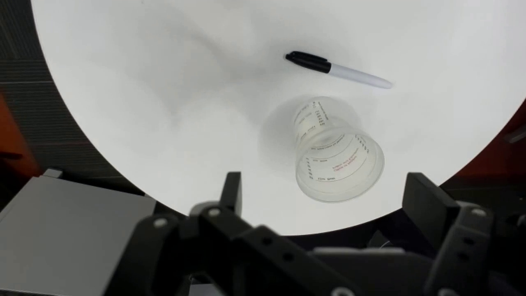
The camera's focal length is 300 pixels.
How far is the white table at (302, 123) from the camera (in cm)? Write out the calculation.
Actual size ≈ 58.0 cm
Edges: (77, 123), (505, 123)
Size in pixels = 505 - 77 = 428 px
Depth = focal length · actual size / size in pixels = 300 · 58.0 / 428 = 40.7 cm
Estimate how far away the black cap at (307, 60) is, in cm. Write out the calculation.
Actual size ≈ 5.5 cm
Edges: (286, 54), (330, 67)
Size in pixels = √((330 - 286)² + (67 - 54)²) = 46 px
Depth = focal length · actual size / size in pixels = 300 · 5.5 / 46 = 35.9 cm
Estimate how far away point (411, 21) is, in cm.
34.3
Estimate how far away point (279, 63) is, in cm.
35.7
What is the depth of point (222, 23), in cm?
32.7
